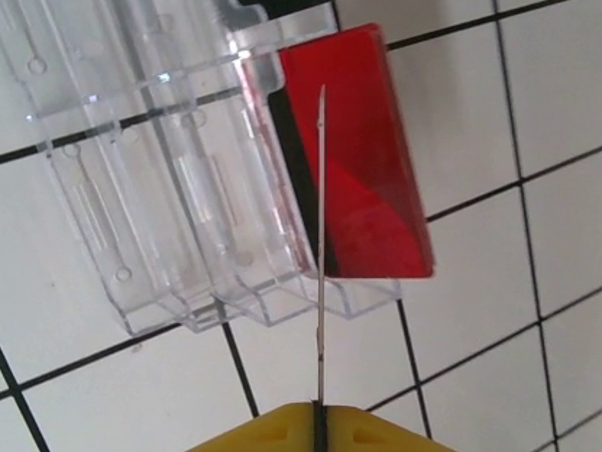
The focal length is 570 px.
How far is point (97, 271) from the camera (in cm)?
26.4
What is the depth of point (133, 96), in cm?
25.6
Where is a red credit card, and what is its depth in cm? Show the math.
Position in the image: (375, 219)
Endpoints: (319, 39), (374, 277)
Apparent span = √((374 - 319)² + (277 - 39)²) = 244 px
Physical span ≈ 8.5 cm
Distance from the camera = focal length · physical span / apparent span = 570 · 8.5 / 244 = 19.9 cm
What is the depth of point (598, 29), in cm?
35.8
